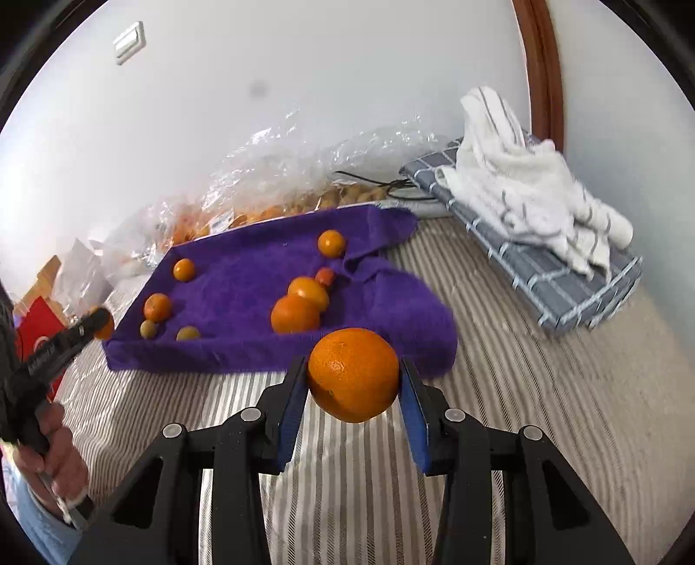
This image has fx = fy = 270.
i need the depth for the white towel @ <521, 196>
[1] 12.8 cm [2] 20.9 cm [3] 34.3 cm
2

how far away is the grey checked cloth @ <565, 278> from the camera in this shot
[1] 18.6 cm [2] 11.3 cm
1

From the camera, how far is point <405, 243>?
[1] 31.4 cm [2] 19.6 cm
1

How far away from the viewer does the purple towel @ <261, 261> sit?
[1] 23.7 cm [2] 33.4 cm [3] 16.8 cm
2

